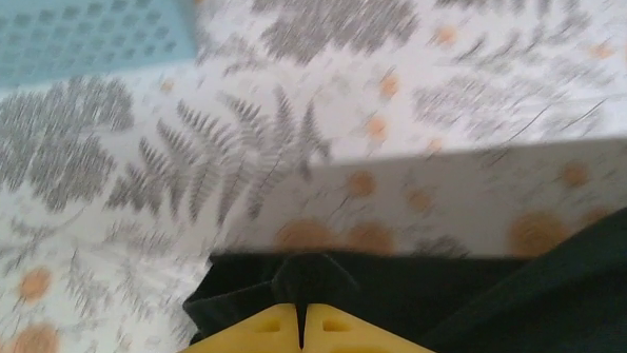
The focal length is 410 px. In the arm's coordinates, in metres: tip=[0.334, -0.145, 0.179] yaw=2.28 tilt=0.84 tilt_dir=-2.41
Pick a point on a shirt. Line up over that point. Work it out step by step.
Shirt: pixel (543, 342)
Going straight down, the gripper lands at: (307, 336)
Gap right in the picture ≈ 0.121 m
Gap up in the picture ≈ -0.005 m
Picture right, in the arm's axes = (cos(yaw), sin(yaw)) = (cos(2.28), sin(2.28)) = (-0.651, 0.759)
Picture up, in the arm's axes = (-sin(yaw), cos(yaw)) = (-0.759, -0.651)
Move = gap right × picture right + gap up × picture up = 0.121 × (-0.651, 0.759) + (-0.005) × (-0.759, -0.651) = (-0.075, 0.095) m
New position = tip + move = (0.334, -0.145) + (-0.075, 0.095) = (0.259, -0.050) m
Length of the move = √((-0.075)² + 0.095²) = 0.121 m
Lined up already (within 0.02 m)? 0.121 ≥ 0.02, so no
